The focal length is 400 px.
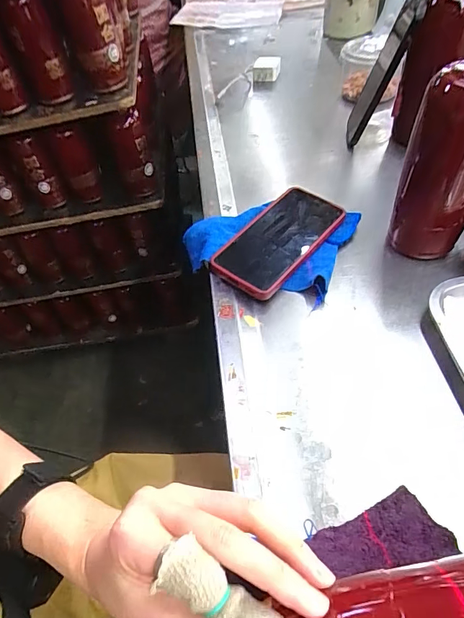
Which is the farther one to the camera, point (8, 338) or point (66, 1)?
point (8, 338)

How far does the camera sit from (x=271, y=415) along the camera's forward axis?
0.35m

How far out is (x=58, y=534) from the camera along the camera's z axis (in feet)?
0.76

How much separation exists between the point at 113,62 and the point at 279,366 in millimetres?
720

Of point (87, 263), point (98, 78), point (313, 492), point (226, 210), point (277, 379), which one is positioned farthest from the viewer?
point (87, 263)

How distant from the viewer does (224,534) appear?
178mm

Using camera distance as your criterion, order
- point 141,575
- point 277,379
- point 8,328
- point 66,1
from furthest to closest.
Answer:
point 8,328, point 66,1, point 277,379, point 141,575

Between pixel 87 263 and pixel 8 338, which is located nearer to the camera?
pixel 87 263

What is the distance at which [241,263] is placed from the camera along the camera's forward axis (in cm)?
46.6

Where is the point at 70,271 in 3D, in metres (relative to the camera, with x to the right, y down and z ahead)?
(-0.442, -0.086, 1.110)

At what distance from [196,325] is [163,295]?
0.14 m

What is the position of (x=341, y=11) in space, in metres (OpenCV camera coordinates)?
(0.242, -0.643, 1.050)

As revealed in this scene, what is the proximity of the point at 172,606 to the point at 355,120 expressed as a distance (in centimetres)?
75.0

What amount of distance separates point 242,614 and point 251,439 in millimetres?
170

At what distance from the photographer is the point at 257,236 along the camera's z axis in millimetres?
492

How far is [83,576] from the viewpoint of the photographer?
0.718 ft

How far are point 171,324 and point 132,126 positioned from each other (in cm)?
56.1

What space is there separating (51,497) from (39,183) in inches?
33.04

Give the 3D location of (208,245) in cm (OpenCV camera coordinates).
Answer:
(-2.9, -6.6, 49.3)

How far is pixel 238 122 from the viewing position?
807 mm

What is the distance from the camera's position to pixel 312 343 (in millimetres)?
400

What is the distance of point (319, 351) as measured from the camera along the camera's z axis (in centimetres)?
39.6

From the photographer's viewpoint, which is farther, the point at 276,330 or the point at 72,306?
the point at 72,306
